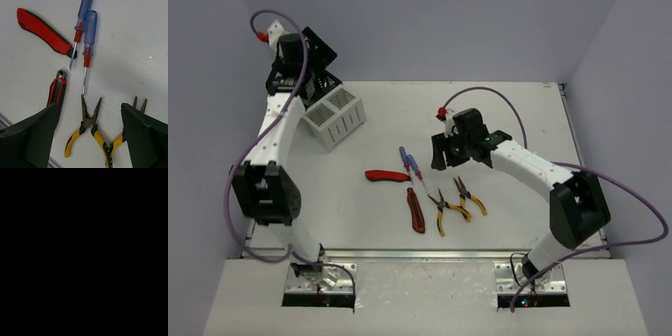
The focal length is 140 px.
What is the distance between the camera and the blue-handled screwdriver at x=88, y=38? Round it. Tell me briefly. -> Looks like 0.26 m.
What is the distance between the camera and pixel x=141, y=76? Round it. Tell me briefly. -> Looks like 0.25 m.
What is the distance between the camera and pixel x=96, y=154? Round it. Tell me briefly. -> Looks like 0.29 m.
